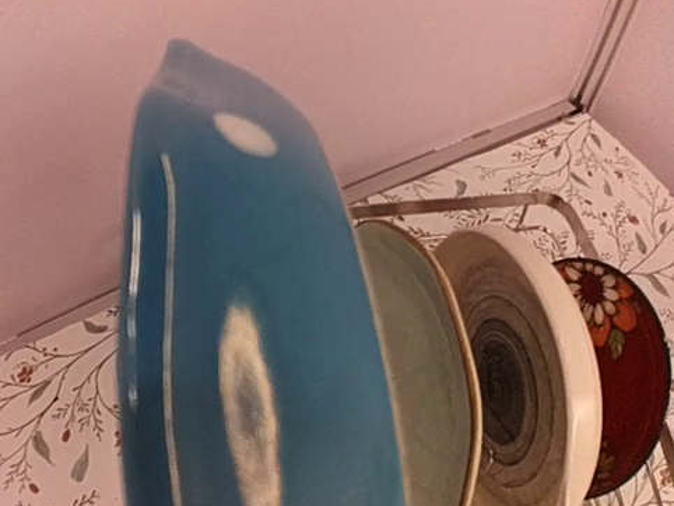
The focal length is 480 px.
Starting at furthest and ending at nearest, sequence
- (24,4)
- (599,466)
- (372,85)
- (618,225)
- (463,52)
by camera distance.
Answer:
(618,225) > (463,52) > (372,85) > (599,466) > (24,4)

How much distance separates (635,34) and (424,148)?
0.35m

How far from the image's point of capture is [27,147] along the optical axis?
25.7 cm

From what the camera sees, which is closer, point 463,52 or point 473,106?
point 463,52

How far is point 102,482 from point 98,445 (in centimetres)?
3.0

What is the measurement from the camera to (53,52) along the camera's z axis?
225 mm

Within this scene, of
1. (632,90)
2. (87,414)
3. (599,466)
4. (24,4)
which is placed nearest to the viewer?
(24,4)

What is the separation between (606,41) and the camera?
54.2 centimetres

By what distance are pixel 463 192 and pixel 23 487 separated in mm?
491

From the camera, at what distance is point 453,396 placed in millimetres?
167

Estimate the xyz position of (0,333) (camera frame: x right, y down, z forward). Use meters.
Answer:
(-0.303, 0.072, 0.353)

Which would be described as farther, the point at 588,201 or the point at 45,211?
the point at 588,201

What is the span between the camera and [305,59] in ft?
1.11

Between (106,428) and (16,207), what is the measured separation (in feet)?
0.59

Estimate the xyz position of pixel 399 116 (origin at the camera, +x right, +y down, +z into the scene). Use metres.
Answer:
(0.062, -0.134, 0.456)

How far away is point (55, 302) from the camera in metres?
0.37

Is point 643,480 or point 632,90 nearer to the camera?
point 643,480

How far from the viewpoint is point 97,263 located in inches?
14.55

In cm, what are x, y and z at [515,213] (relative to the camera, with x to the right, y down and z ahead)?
(18.5, -4.1, 47.2)

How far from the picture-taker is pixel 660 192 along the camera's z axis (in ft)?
1.69

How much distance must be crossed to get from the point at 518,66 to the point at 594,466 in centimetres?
46.5

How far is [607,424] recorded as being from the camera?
9.64 inches

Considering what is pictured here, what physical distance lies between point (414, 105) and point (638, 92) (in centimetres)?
37.0
